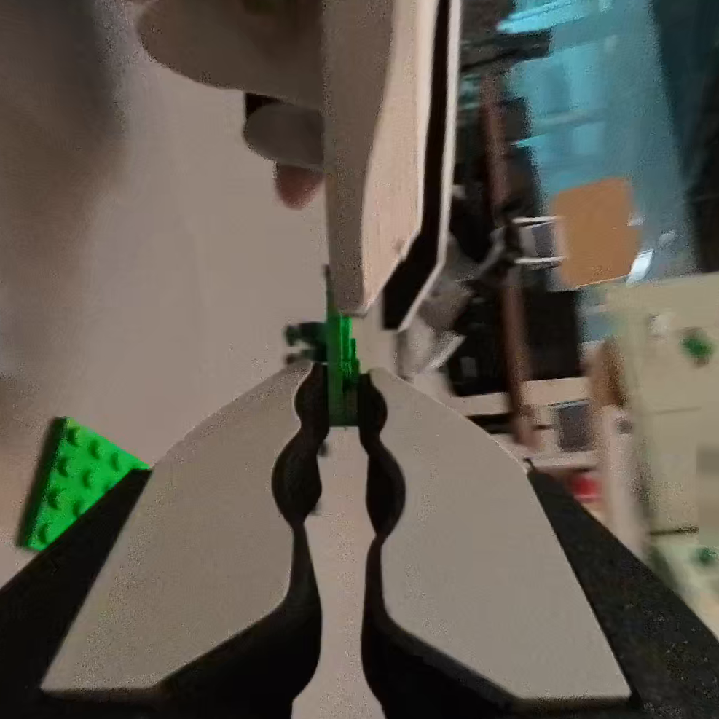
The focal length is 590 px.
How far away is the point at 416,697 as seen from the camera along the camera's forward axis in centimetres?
6.7

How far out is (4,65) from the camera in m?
0.145

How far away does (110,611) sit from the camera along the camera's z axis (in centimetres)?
6.8

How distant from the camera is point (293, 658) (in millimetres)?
67

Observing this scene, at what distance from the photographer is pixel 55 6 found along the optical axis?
0.544 ft

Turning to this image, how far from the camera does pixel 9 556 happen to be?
0.398ft

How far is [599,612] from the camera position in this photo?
0.229ft

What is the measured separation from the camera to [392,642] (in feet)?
0.217

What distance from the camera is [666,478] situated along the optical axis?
1.339ft

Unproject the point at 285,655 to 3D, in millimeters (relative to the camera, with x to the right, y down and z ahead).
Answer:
(-9, 36, 66)

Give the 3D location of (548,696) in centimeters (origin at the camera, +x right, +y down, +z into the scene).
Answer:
(2.0, 3.7, 6.0)
